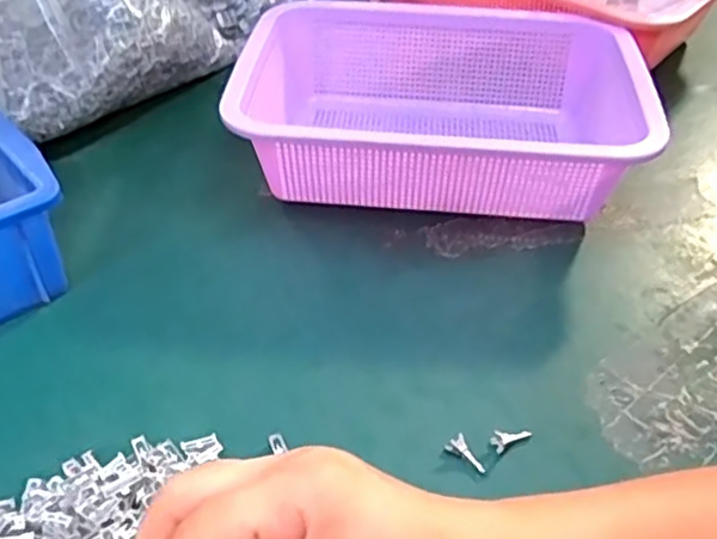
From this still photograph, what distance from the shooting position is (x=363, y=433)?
35.4 centimetres

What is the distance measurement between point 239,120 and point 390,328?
0.15 meters

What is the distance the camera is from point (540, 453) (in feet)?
1.14

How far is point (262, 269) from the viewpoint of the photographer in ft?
1.44

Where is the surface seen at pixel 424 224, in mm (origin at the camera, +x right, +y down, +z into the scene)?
(43, -29, 477)

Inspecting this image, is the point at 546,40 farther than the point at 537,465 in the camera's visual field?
Yes

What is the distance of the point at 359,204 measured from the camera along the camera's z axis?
0.48m

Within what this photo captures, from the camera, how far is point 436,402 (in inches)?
14.49

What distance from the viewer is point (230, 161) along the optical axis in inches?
20.74

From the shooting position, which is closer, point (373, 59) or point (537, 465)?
point (537, 465)

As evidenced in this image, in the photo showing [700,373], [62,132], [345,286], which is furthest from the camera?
[62,132]

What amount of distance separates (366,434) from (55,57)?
35.0 centimetres

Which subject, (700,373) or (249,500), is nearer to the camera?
(249,500)

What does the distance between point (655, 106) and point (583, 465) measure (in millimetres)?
227

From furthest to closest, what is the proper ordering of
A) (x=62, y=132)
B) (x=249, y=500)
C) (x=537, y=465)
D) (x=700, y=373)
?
(x=62, y=132), (x=700, y=373), (x=537, y=465), (x=249, y=500)

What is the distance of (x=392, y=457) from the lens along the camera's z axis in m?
0.34

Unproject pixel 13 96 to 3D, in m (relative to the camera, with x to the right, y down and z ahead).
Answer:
(-0.232, -0.117, 0.500)

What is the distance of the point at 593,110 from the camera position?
51.7cm

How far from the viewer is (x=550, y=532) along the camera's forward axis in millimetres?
230

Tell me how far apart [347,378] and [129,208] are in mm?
206

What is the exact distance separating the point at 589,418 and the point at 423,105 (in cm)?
30.2

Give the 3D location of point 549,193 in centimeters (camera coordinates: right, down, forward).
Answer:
(11.8, -4.7, 45.5)
